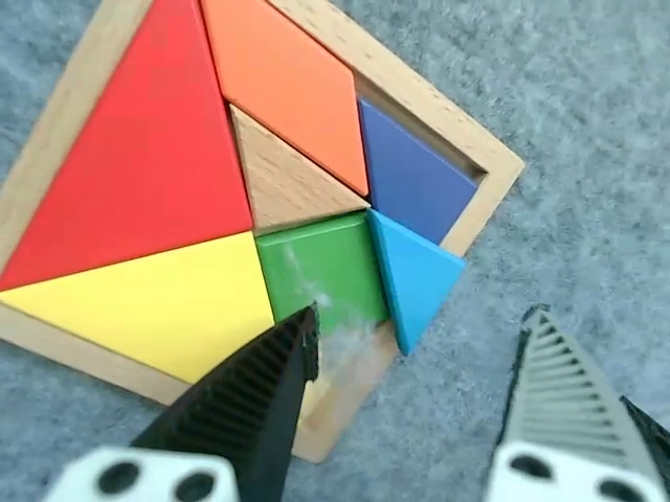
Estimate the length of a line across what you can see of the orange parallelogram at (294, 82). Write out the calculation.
True span ≈ 2.6 cm
Endpoints: (263, 124), (322, 47)
Span in the image = sqrt((322 - 263)^2 + (124 - 47)^2) = 97 px
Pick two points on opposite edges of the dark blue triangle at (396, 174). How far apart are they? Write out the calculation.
True span ≈ 2.4 cm
Endpoints: (373, 208), (422, 140)
Span in the image = sqrt((422 - 373)^2 + (208 - 140)^2) = 84 px
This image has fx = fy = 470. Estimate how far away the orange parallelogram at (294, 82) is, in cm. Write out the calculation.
Distance from the camera = focal length * true span / span in the image = 470 * 2.6 / 97 = 12.6 cm
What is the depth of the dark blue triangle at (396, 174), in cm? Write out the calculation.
Distance from the camera = focal length * true span / span in the image = 470 * 2.4 / 84 = 13.4 cm
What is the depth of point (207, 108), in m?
0.12
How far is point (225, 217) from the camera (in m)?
0.13
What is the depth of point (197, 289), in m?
0.13
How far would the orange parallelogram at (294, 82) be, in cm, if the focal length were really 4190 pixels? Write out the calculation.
Distance from the camera = focal length * true span / span in the image = 4190 * 2.6 / 97 = 112.3 cm
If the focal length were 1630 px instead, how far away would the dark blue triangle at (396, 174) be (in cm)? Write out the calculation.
Distance from the camera = focal length * true span / span in the image = 1630 * 2.4 / 84 = 46.6 cm
